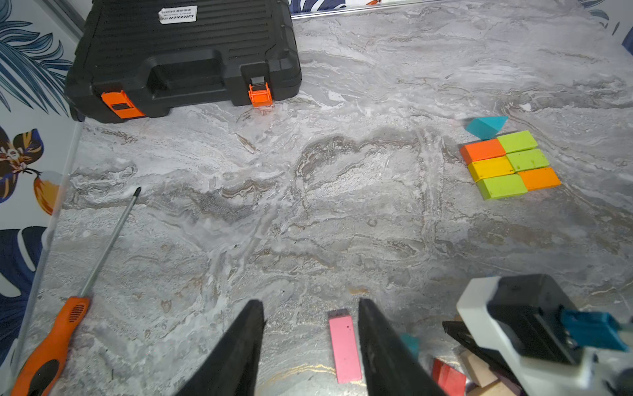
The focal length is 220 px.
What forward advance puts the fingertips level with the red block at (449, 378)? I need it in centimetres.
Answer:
7.1 centimetres.
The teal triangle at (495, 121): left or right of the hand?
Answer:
Right.
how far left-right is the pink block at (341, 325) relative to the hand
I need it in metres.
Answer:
0.037 metres to the right.
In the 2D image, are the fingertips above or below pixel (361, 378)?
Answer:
Above.
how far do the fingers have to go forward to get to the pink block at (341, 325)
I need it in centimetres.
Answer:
10.9 centimetres.
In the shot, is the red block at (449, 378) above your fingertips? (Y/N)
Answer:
N.
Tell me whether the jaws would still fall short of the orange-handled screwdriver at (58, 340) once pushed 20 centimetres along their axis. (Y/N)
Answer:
N.
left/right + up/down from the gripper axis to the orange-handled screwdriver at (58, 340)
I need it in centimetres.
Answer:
30.4 centimetres to the left, 18.6 centimetres down.
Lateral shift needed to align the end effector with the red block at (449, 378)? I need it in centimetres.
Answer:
15.8 centimetres to the right.
